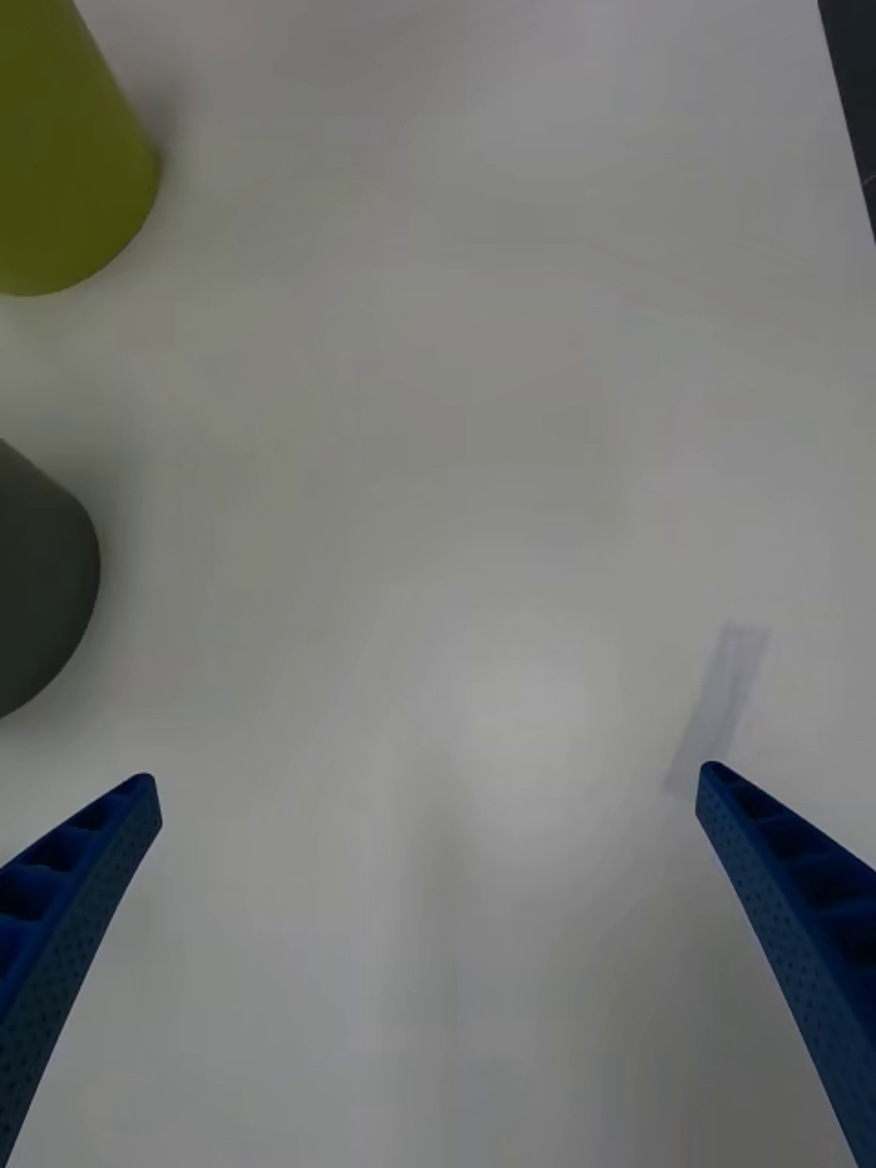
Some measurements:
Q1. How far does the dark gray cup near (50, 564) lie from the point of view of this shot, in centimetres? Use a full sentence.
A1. From the viewpoint of this photo, the dark gray cup near (50, 564) is 36.8 centimetres away.

